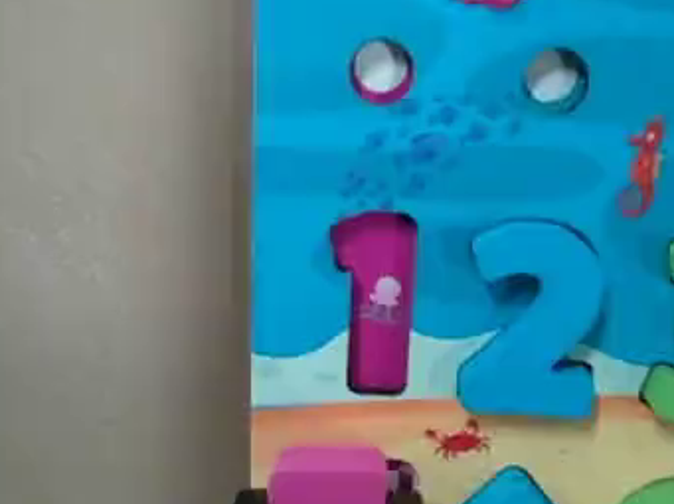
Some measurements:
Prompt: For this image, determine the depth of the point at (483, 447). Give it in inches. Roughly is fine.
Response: about 6 inches

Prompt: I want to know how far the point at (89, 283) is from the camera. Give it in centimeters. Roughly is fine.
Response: about 17 centimeters

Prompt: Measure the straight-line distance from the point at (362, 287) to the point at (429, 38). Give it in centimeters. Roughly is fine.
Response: about 5 centimeters

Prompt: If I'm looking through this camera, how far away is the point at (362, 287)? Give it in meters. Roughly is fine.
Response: about 0.15 meters

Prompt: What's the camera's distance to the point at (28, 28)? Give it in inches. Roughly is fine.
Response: about 6 inches

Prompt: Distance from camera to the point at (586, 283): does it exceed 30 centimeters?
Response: no

